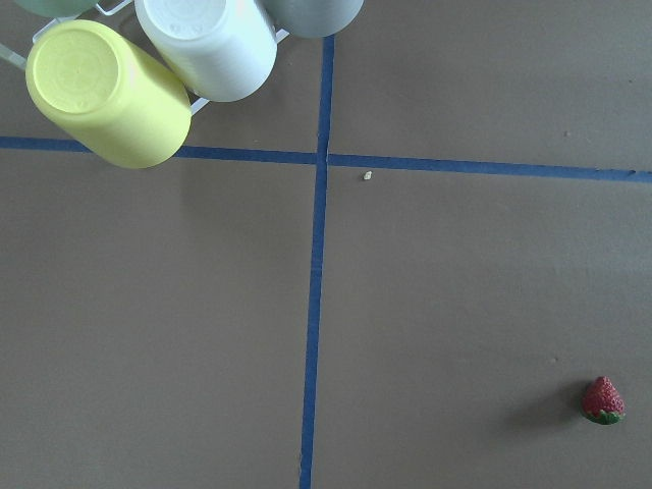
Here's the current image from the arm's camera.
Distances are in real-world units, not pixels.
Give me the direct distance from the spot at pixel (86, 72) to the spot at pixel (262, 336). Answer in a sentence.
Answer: They're about 24 centimetres apart.
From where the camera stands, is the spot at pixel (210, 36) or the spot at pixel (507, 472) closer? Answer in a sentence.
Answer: The spot at pixel (210, 36) is nearer.
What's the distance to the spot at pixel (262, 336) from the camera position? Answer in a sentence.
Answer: It's roughly 40 centimetres from the lens.
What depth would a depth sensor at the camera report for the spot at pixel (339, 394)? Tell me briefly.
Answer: About 40 centimetres from the camera.
